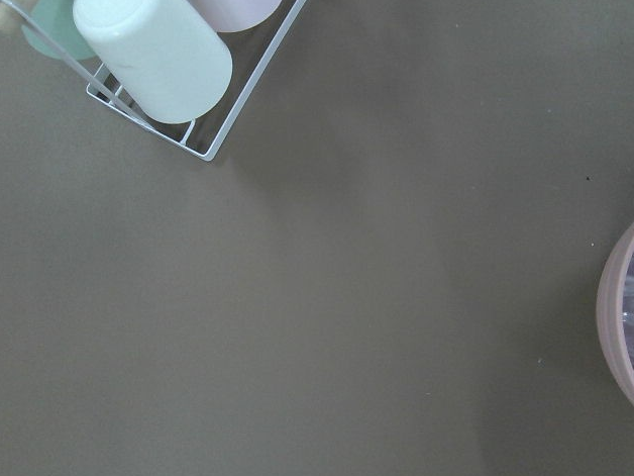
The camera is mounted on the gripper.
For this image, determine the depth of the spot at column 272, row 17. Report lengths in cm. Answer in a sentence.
Measured from the camera, the spot at column 272, row 17 is 42.6 centimeters away.
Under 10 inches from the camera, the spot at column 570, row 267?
No
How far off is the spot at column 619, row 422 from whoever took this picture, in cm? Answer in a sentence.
The camera sees the spot at column 619, row 422 at a depth of 35.2 centimeters.
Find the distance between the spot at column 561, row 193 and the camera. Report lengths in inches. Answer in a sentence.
The distance between the lens and the spot at column 561, row 193 is 15.0 inches.
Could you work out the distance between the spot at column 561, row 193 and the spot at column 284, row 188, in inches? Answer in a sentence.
Taking depth into account, the spot at column 561, row 193 and the spot at column 284, row 188 are 9.0 inches apart.
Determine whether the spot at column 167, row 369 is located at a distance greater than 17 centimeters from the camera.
Yes
